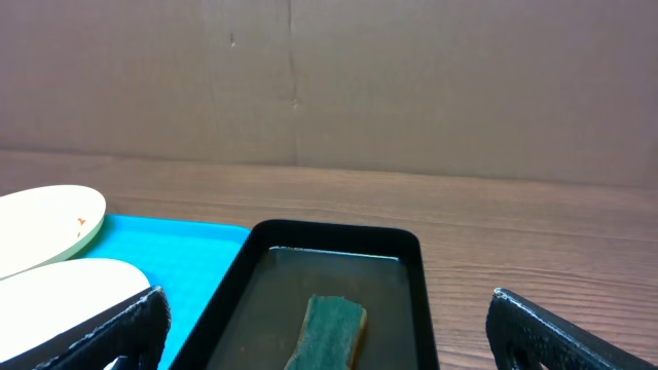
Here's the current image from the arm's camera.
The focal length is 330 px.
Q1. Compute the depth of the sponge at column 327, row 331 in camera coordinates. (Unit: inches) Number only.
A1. 10.7

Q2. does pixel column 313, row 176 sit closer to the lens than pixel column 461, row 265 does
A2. no

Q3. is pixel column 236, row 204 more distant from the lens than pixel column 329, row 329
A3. yes

